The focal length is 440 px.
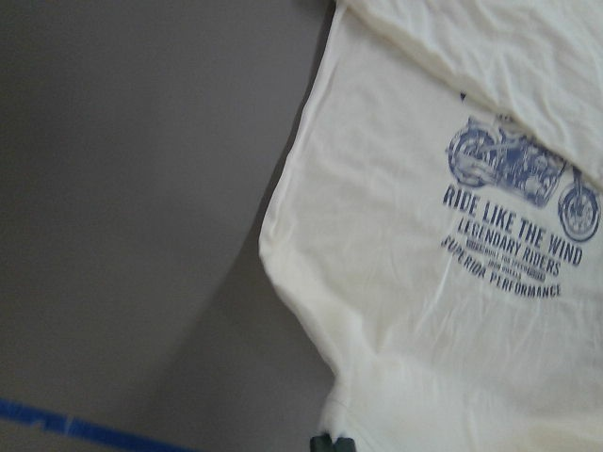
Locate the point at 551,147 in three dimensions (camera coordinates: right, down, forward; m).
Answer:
(0.229, -0.074, 0.401)

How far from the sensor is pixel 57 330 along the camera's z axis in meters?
0.27

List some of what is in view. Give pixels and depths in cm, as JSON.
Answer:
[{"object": "fabric", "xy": [423, 329], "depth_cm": 36.3}]

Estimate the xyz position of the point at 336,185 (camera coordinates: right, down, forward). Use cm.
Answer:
(2.7, -3.4, 34.1)

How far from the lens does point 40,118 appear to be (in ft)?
0.91

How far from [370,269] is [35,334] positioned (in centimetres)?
23.6

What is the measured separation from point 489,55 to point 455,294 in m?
0.21

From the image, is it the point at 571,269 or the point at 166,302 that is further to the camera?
the point at 571,269

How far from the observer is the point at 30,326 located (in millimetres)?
268

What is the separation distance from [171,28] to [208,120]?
6.8 centimetres

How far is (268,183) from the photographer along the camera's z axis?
315 millimetres

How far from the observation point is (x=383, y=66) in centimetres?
35.8

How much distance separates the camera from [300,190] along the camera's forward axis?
1.095 ft

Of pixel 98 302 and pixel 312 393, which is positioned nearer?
pixel 98 302

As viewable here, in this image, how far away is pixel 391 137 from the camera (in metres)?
0.36

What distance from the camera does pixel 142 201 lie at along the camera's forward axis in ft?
0.95

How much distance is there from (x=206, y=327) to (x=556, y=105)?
0.36 meters

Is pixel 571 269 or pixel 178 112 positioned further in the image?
pixel 571 269
